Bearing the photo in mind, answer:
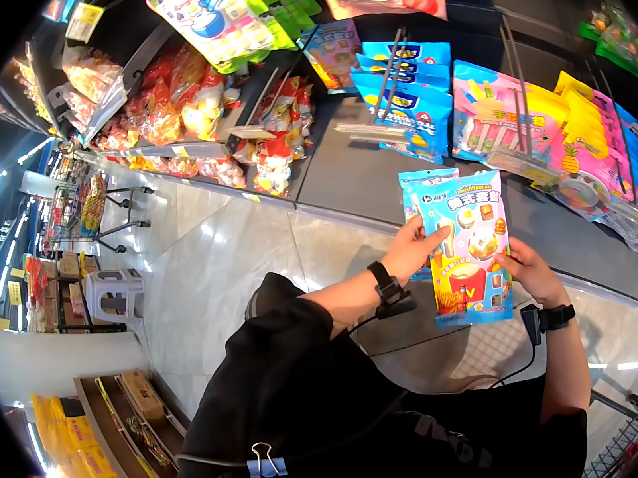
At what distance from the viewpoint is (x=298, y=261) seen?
0.91 m

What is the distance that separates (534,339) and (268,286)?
487mm

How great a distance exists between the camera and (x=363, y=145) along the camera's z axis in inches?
25.37

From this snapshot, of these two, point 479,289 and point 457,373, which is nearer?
point 479,289

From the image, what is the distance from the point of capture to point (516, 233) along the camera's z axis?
0.46 m

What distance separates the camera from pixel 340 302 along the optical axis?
343mm

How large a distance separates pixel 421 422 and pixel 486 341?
541 mm

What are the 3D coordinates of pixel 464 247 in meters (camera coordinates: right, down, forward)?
(0.241, 0.013, 0.354)

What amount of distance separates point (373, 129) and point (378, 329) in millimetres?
666

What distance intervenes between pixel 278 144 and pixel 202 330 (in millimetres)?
1071

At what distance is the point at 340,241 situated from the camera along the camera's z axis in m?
0.86

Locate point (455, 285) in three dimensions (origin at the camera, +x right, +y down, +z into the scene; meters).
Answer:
(0.234, 0.080, 0.369)

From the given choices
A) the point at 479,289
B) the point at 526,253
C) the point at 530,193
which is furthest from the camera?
the point at 530,193

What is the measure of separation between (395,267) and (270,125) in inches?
22.22

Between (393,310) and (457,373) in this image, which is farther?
(457,373)

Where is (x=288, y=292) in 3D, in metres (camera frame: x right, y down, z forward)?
(-0.055, 0.096, 0.433)

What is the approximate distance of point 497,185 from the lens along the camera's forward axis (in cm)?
32.2

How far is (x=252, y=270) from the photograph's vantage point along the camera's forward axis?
1018mm

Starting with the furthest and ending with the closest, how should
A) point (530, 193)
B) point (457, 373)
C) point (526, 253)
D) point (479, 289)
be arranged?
point (457, 373)
point (530, 193)
point (479, 289)
point (526, 253)

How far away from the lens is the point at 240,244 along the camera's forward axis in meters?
1.07

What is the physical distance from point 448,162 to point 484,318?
38.6 centimetres

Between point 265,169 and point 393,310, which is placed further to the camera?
point 265,169

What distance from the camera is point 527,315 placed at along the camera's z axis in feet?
0.88
